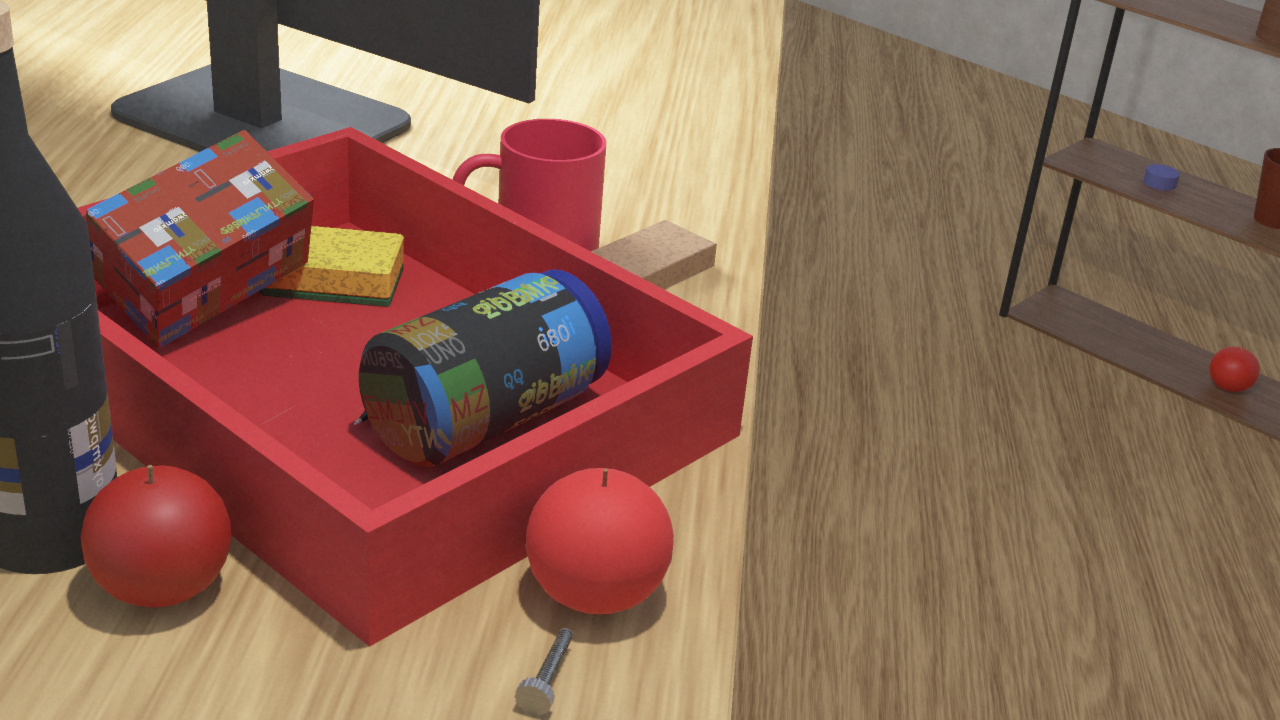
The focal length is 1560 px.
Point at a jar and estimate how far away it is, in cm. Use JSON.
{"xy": [483, 365], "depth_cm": 91.5}
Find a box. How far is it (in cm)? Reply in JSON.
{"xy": [661, 253], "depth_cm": 117.0}
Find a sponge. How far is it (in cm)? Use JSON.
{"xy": [345, 268], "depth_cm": 108.9}
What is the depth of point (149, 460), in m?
0.921
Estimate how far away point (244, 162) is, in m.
1.039
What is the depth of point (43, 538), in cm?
82.7
